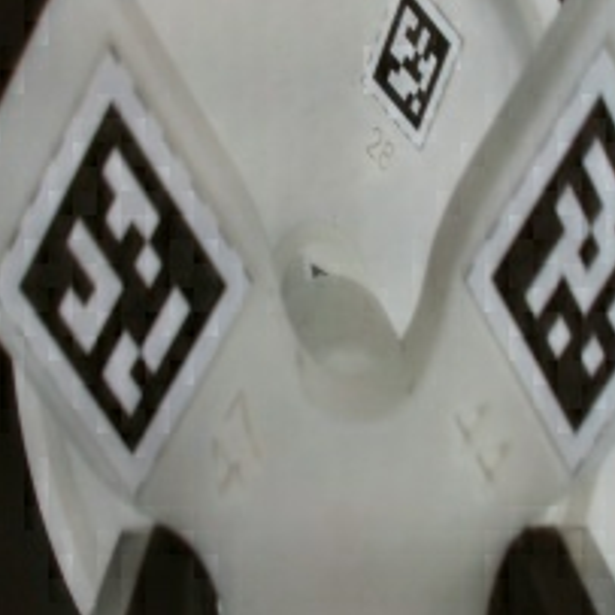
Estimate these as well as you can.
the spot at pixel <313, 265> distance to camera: 17 cm.
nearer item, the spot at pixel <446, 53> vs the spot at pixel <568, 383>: The spot at pixel <568, 383>.
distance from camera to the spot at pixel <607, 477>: 18 cm.
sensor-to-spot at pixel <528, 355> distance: 6 cm.
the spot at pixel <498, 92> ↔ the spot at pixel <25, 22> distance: 16 cm.
